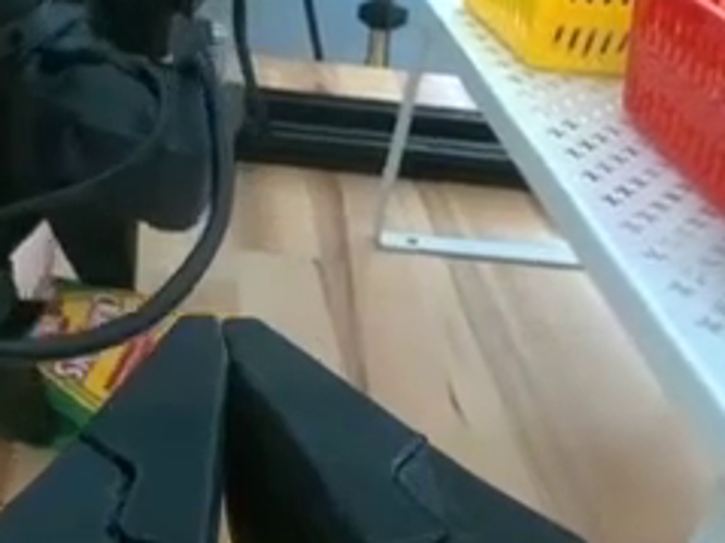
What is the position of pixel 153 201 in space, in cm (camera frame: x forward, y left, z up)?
(31.2, 6.7, 2.2)

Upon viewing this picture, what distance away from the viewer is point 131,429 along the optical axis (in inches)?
2.96

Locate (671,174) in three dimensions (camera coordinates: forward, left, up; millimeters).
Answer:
(351, -99, 33)

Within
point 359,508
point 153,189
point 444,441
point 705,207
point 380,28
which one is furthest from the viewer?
point 380,28

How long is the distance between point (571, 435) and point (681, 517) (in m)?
0.05

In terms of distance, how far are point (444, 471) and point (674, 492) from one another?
1.258 feet

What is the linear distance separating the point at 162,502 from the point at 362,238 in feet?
1.60

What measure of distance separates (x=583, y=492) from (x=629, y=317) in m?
0.15

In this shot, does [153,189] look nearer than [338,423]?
No

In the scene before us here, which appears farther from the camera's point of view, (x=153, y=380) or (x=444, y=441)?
(x=444, y=441)

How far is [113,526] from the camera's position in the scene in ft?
0.20

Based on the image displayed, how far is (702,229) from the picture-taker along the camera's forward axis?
0.32 metres

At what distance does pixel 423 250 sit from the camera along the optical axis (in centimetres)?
55.1

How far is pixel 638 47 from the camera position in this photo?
369 millimetres

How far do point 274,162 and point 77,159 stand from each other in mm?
302

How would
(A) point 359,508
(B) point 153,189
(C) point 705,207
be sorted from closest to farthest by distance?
(A) point 359,508 < (B) point 153,189 < (C) point 705,207

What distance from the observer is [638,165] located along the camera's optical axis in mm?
354

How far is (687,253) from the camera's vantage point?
304 millimetres

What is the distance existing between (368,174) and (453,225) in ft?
0.22

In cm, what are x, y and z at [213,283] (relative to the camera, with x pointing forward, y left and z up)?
(48.2, 7.3, -0.6)

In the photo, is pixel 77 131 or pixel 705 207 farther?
pixel 705 207

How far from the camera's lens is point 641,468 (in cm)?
44.1

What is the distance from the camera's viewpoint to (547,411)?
1.506ft
